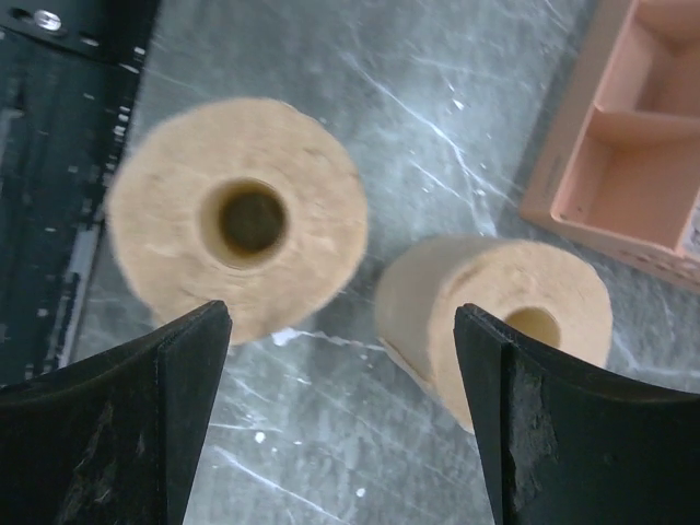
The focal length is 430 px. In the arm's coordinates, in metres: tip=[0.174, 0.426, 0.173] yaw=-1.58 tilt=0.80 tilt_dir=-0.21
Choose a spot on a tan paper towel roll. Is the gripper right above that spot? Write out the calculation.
Tan paper towel roll: pixel (244, 212)
Where the gripper would land: (328, 282)
Offset right in the image ≈ -0.044 m
Offset up in the image ≈ 0.033 m
Image right, in the arm's axes = (cos(yaw), sin(yaw)) = (cos(-1.58), sin(-1.58)) = (-0.009, -1.000)
Image up, in the arm's axes = (-sin(yaw), cos(yaw)) = (1.000, -0.009)
Move = offset right × image right + offset up × image up = -0.044 × (-0.009, -1.000) + 0.033 × (1.000, -0.009) = (0.033, 0.044) m
New position = tip + move = (0.174, 0.426) + (0.033, 0.044) = (0.207, 0.470) m
Distance to move = √(0.033² + 0.044²) = 0.055 m
Lined up (within 0.02 m)? 0.055 ≥ 0.02, so no
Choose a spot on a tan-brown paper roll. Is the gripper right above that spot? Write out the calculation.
Tan-brown paper roll: pixel (533, 284)
Where the gripper would land: (328, 282)
Offset right in the image ≈ 0.109 m
Offset up in the image ≈ -0.004 m
Image right, in the arm's axes = (cos(yaw), sin(yaw)) = (cos(-1.58), sin(-1.58)) = (-0.009, -1.000)
Image up, in the arm's axes = (-sin(yaw), cos(yaw)) = (1.000, -0.009)
Move = offset right × image right + offset up × image up = 0.109 × (-0.009, -1.000) + (-0.004) × (1.000, -0.009) = (-0.005, -0.109) m
New position = tip + move = (0.174, 0.426) + (-0.005, -0.109) = (0.169, 0.317) m
Distance to move = √((-0.005)² + (-0.109)²) = 0.109 m
Lined up (within 0.02 m)? 0.109 ≥ 0.02, so no
